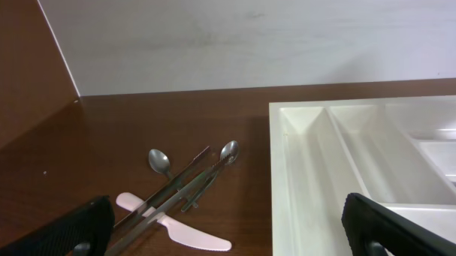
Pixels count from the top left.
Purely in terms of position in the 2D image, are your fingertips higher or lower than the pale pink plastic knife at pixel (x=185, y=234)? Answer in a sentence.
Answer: The fingertips are higher in the 2D image.
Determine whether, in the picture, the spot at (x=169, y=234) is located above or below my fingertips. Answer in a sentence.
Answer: In the picture, the spot at (x=169, y=234) is below the fingertips.
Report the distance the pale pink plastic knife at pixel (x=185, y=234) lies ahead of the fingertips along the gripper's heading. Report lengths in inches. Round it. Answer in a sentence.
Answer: Along the tool axis, the pale pink plastic knife at pixel (x=185, y=234) sits beyond the tool tip by 5 in.
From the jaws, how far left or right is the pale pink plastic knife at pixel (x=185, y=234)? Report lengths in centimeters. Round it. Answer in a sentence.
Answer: Measured sideways from the fingers, the position of the pale pink plastic knife at pixel (x=185, y=234) is 5 cm to the left.
